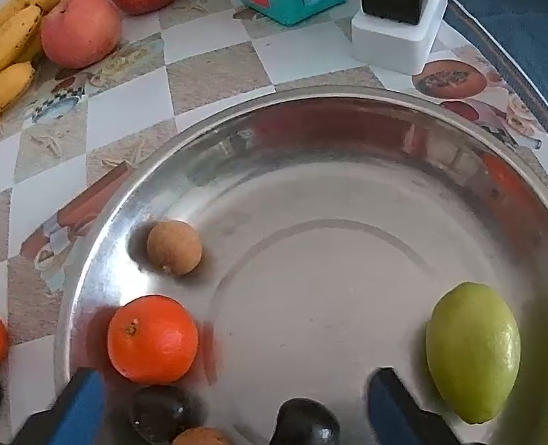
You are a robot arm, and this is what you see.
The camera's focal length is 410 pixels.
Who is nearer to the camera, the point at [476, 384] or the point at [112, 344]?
Closer: the point at [476, 384]

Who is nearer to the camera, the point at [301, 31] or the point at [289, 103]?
Closer: the point at [289, 103]

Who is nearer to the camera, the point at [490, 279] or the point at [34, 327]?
Closer: the point at [490, 279]

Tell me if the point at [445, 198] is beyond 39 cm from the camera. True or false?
False.

